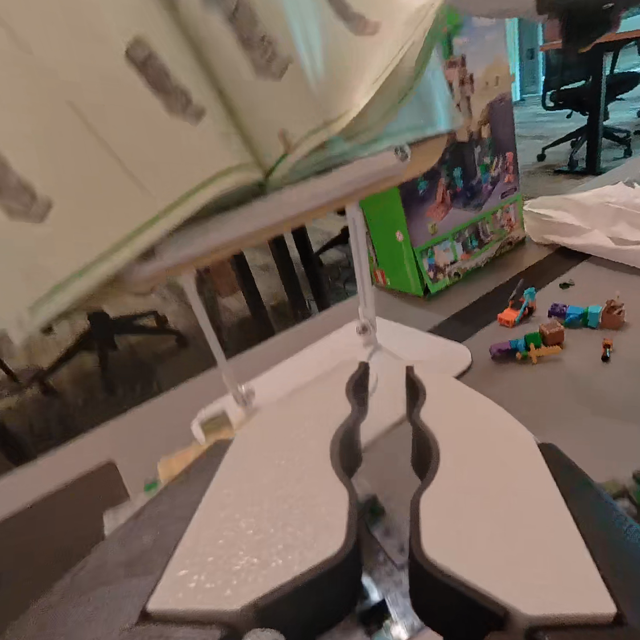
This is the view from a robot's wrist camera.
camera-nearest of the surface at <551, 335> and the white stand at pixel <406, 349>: The surface at <551, 335>.
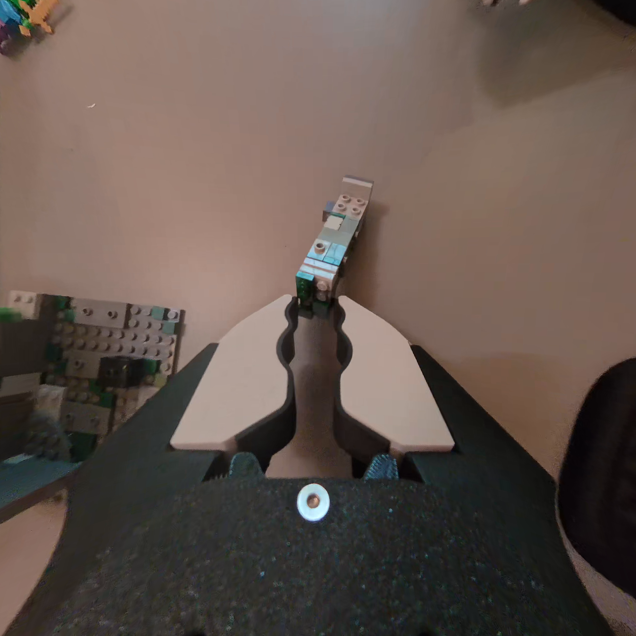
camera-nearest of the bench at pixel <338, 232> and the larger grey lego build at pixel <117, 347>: The bench.
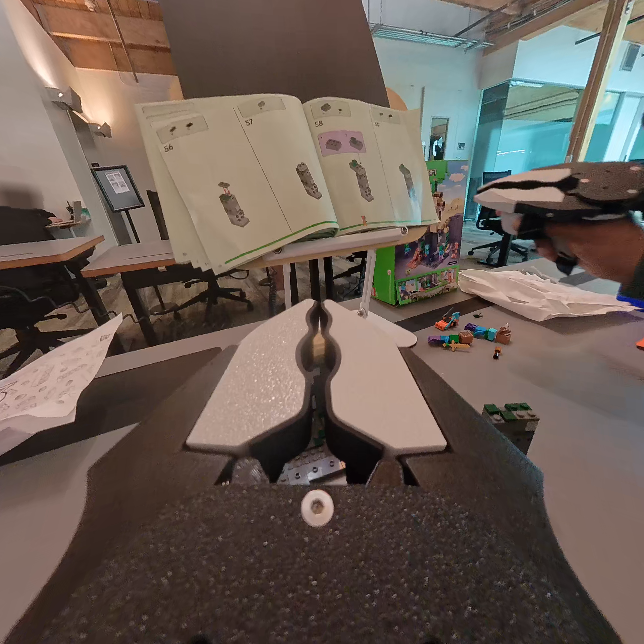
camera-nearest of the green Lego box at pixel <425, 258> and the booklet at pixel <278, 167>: The booklet.
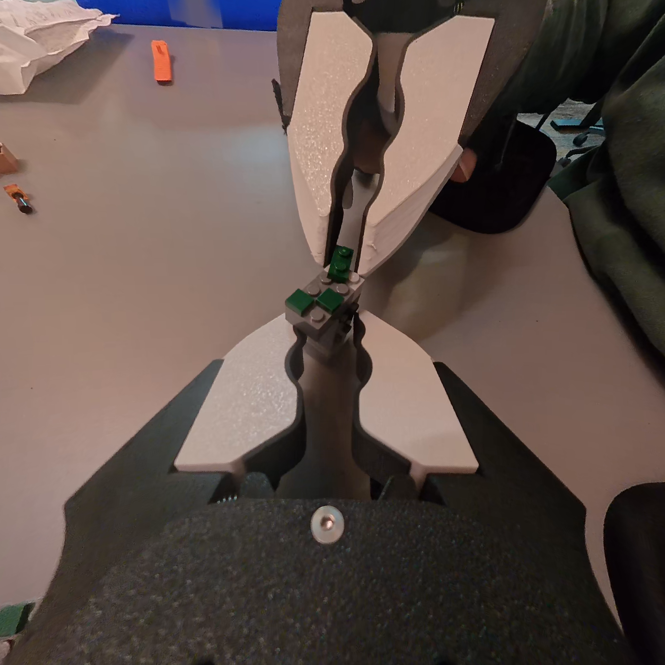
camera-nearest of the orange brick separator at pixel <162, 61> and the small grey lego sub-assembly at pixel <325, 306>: The small grey lego sub-assembly.
